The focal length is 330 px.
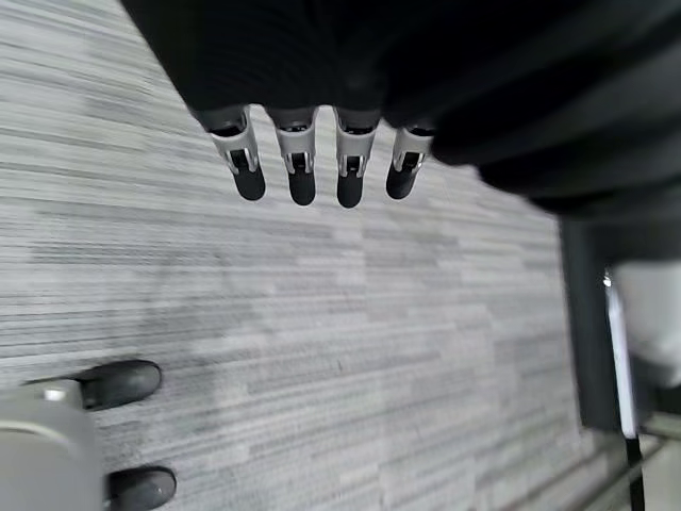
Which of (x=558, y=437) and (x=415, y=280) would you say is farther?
(x=558, y=437)

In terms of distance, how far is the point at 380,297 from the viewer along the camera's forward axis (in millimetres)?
801

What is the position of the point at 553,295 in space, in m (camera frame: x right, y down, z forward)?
(0.767, 0.075, 1.238)

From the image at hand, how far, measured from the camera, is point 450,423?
34.58 inches

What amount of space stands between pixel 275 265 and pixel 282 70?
0.614m

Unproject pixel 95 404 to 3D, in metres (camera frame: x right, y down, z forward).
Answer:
(-0.366, 0.187, 0.483)

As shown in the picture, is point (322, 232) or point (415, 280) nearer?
point (322, 232)

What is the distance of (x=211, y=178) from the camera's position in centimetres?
62.0

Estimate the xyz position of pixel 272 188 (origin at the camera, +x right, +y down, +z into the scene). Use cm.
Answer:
(-15.3, -17.7, 68.2)

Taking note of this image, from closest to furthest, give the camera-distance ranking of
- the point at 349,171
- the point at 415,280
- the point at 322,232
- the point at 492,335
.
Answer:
the point at 349,171 → the point at 322,232 → the point at 415,280 → the point at 492,335

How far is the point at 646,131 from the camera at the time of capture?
0.259 feet

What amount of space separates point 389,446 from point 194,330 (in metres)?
0.506

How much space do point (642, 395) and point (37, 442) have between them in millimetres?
1629

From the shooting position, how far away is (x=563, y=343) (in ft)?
4.058

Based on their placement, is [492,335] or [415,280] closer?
[415,280]

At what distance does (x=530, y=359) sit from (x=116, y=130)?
125.4 cm

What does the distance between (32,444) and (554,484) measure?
1.386 m

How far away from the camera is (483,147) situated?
2.97 inches

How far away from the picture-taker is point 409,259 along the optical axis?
0.863 metres

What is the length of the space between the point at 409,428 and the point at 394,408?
0.069 m

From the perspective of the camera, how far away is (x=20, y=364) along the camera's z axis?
0.463 metres

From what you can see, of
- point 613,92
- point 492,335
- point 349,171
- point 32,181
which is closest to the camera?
point 613,92

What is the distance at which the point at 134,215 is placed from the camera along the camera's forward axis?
1.817ft
